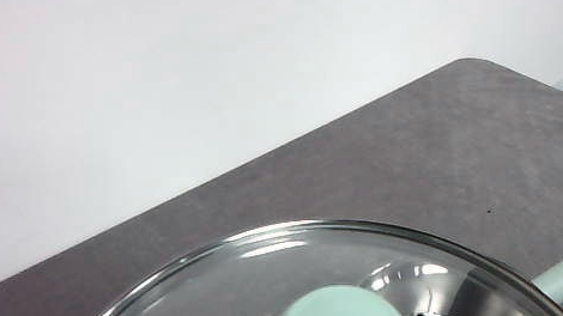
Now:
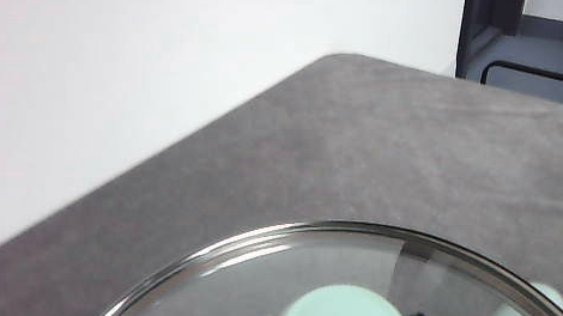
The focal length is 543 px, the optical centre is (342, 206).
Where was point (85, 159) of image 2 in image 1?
[279, 124]
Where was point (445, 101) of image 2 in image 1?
[555, 113]
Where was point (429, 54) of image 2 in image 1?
[555, 61]
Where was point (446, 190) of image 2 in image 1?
[539, 188]
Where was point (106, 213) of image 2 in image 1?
[288, 164]
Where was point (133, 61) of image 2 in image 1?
[322, 58]
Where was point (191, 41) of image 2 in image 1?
[362, 45]
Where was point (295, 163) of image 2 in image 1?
[424, 148]
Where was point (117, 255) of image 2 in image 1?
[296, 194]
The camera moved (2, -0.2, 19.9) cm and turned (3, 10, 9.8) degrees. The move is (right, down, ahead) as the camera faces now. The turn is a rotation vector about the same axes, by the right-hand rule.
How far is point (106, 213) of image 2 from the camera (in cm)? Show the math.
Match in image 1: (288, 164)
Lens distortion: small
With the camera's turn undone = (288, 164) rotated by (-3, -10, -9.8) degrees = (186, 210)
Shift in x = 186 - 106 = 80 px
Pixels from centre = 186 - 342 = -156 px
Depth = (focal length * move right - pixels from centre * move ahead) / shift = (543 * 2 - (-156) * 19.9) / 80 = (1086 - (-3104.4)) / 80 = 4190.4 / 80 = 52.4 cm
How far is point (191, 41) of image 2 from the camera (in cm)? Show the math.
Match in image 1: (362, 45)
Lens distortion: small
With the camera's turn undone = (362, 45) rotated by (-3, -10, -9.8) degrees = (242, 81)
Shift in x = 242 - 191 = 51 px
Pixels from centre = 242 - 342 = -100 px
Depth = (focal length * move right - pixels from centre * move ahead) / shift = (543 * 2 - (-100) * 19.9) / 51 = (1086 - (-1990)) / 51 = 3076 / 51 = 60.3 cm
